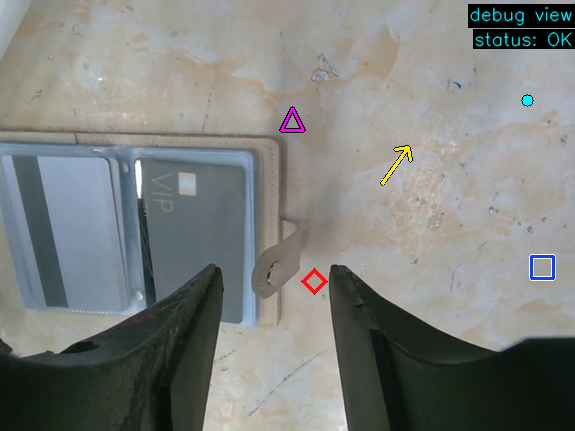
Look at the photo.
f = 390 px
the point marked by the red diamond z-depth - 20.6 centimeters
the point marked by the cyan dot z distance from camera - 16.6 centimeters
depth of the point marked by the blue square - 18.9 centimeters
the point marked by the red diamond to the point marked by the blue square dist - 11.3 centimeters
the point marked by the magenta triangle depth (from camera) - 18.0 centimeters
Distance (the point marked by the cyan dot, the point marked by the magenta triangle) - 10.2 centimeters
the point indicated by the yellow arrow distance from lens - 17.8 centimeters
